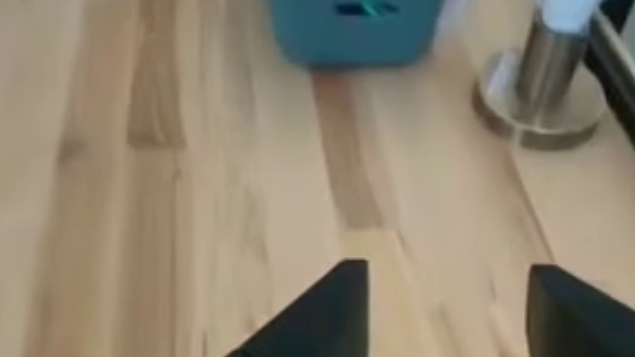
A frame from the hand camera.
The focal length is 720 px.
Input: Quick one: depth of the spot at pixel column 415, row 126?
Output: Its depth is about 51.7 centimetres.
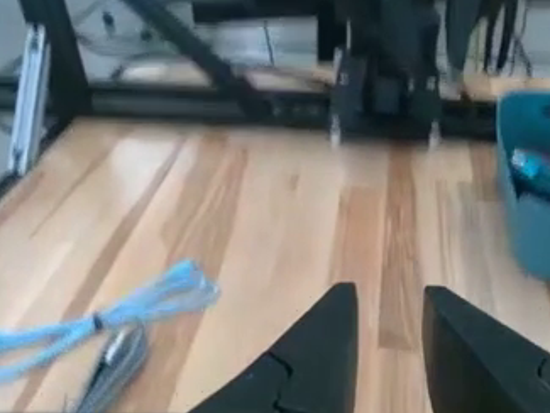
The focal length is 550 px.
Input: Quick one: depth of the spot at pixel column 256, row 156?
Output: Its depth is about 59.1 centimetres.
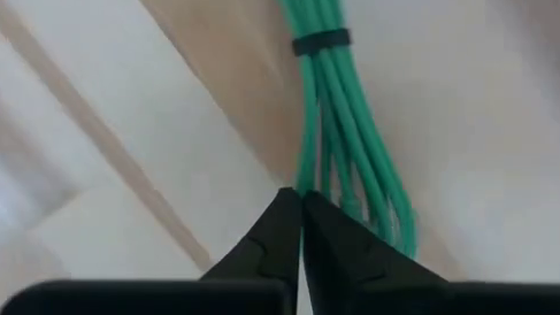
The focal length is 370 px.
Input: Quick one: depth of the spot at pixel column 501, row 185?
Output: Its depth is about 13.2 centimetres.
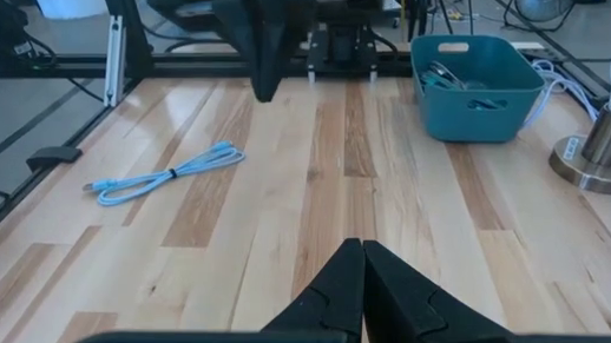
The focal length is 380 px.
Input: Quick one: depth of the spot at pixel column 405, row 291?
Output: Its depth is about 7.1 centimetres.
